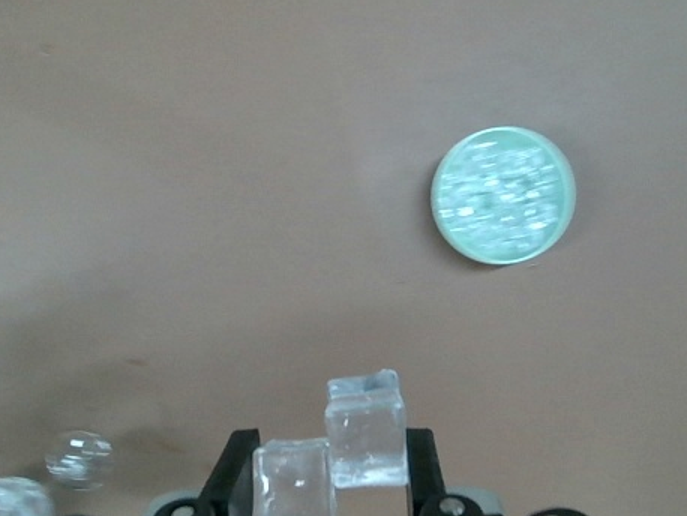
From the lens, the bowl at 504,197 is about 23.2 in away.
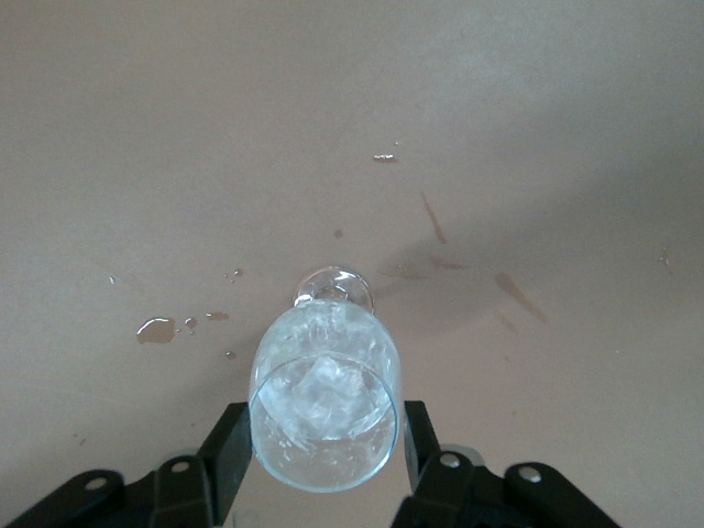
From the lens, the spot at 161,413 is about 14.9 in away.
